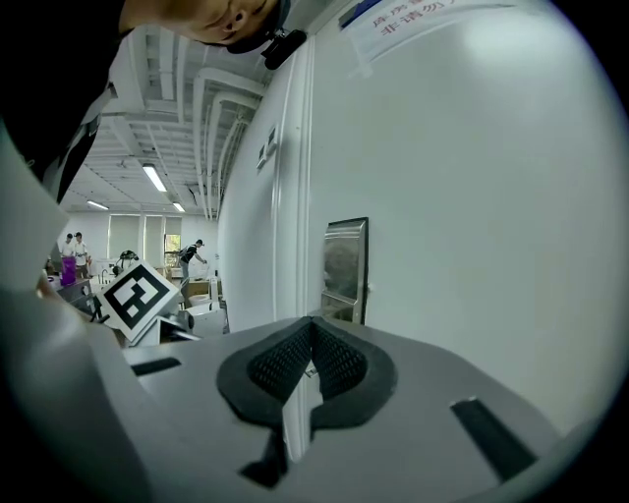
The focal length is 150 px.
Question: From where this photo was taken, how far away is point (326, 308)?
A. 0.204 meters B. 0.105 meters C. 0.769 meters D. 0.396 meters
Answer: A

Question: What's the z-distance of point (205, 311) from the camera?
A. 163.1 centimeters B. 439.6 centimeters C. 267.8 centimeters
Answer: A

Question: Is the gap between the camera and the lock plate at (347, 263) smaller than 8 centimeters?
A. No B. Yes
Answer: A

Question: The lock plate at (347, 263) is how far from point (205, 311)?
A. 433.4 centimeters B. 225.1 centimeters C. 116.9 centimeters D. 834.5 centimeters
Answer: B

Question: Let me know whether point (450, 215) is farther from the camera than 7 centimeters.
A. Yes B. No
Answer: A

